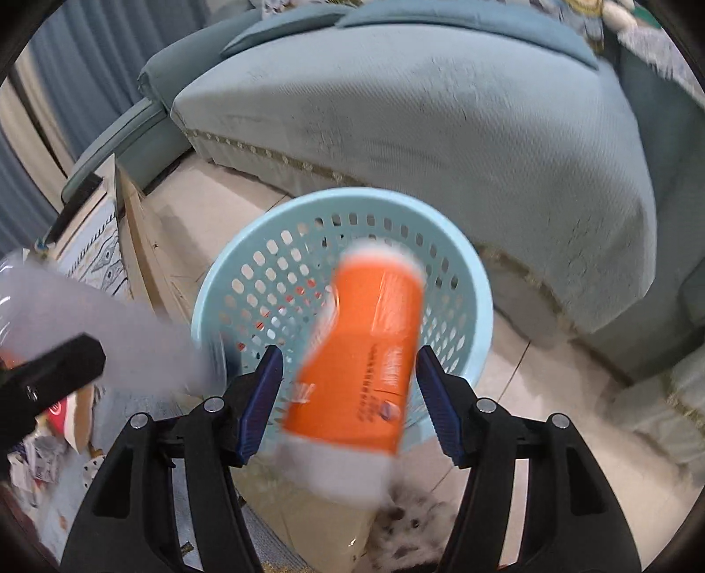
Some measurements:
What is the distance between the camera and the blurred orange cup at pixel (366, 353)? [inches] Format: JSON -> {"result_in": 4.4}
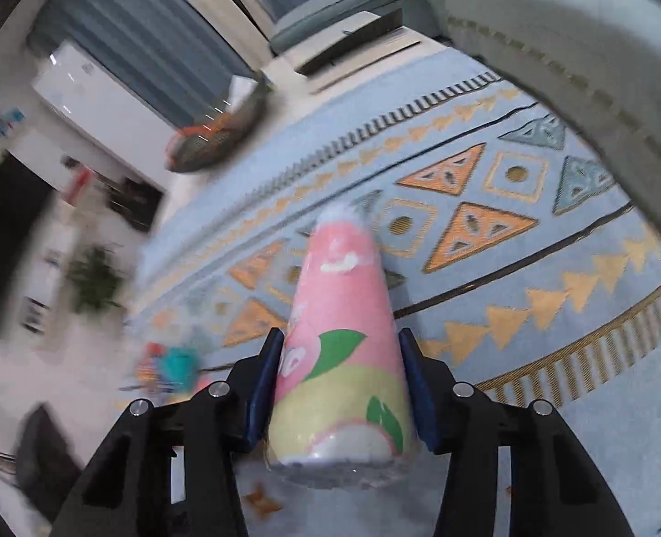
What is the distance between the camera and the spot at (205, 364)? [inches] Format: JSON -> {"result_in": 10.3}
